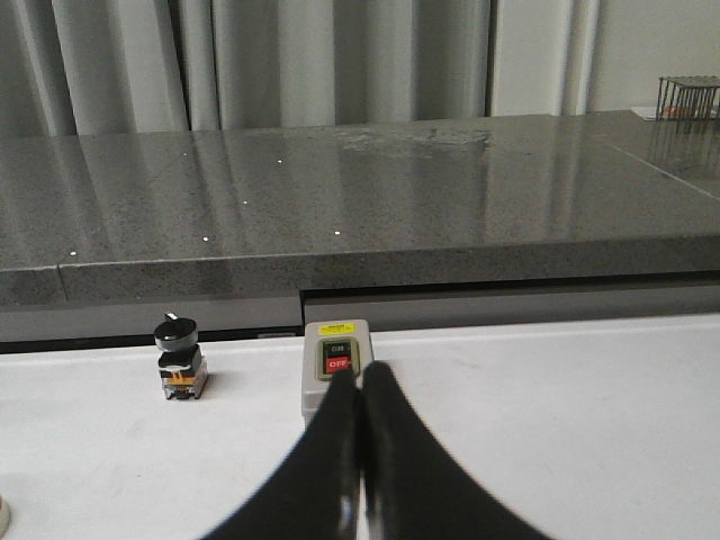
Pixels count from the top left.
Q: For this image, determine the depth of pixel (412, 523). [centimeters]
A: Roughly 6 centimeters from the viewpoint.
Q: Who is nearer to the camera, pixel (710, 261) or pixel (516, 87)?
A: The nearer one is pixel (710, 261).
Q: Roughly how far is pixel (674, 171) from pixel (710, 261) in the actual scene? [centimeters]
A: About 21 centimeters, straight-line.
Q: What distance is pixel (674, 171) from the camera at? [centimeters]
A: It's 72 centimeters away.
